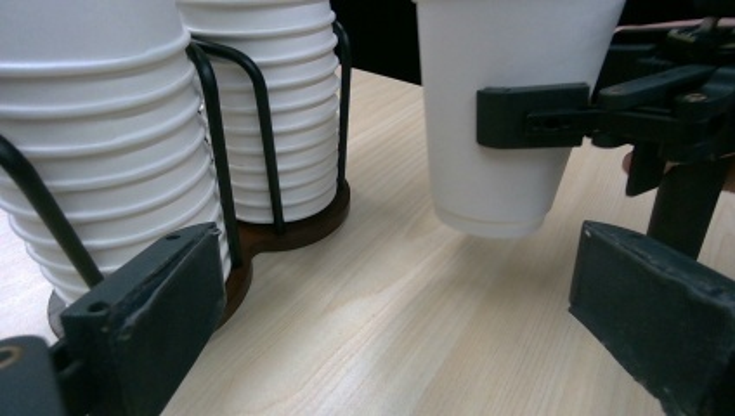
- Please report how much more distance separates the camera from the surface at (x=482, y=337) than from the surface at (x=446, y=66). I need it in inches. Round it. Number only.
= 2
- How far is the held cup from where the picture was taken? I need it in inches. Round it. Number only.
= 7
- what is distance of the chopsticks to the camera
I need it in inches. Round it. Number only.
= Not visible.
